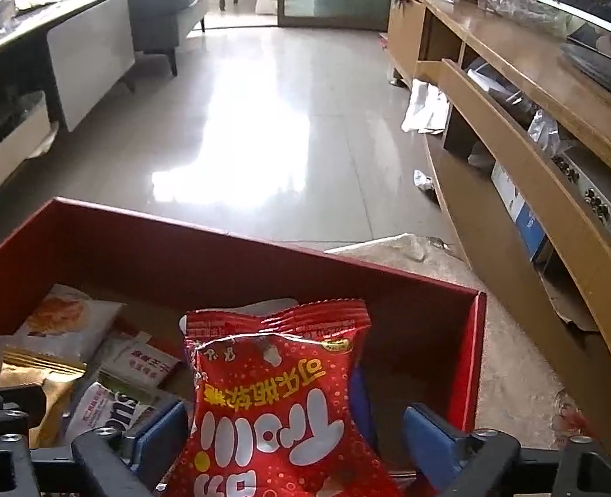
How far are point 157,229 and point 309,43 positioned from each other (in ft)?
6.467

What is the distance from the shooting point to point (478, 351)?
0.174 m

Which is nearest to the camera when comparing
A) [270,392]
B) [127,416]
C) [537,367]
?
[270,392]

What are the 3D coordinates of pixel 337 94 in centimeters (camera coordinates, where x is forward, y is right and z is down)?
(139.0, 10.4, -51.3)

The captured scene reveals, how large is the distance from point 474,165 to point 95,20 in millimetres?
1030

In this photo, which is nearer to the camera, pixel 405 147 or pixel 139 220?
pixel 139 220

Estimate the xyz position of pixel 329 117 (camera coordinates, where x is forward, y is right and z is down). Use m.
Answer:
(1.224, 0.069, -0.378)

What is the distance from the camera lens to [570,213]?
355 mm

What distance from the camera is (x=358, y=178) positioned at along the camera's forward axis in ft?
3.134

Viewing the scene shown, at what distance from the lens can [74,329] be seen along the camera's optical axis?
0.761 feet

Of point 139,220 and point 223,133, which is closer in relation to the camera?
point 139,220

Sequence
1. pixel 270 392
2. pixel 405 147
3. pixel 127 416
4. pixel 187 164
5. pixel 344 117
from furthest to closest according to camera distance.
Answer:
1. pixel 344 117
2. pixel 405 147
3. pixel 187 164
4. pixel 127 416
5. pixel 270 392

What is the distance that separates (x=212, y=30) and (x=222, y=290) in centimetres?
241.2

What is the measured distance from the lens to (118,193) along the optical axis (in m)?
0.896

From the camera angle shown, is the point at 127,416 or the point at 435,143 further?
the point at 435,143

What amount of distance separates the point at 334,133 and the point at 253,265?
0.963 m

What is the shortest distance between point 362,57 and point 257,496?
1942 mm

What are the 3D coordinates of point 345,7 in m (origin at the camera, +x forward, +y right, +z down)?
(2.328, 0.237, -1.444)

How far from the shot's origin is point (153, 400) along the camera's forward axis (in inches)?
7.98

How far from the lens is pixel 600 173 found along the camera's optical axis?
0.379 m

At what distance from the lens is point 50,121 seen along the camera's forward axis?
879mm

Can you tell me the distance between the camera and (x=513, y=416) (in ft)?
0.722

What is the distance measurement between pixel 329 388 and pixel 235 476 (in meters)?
0.042
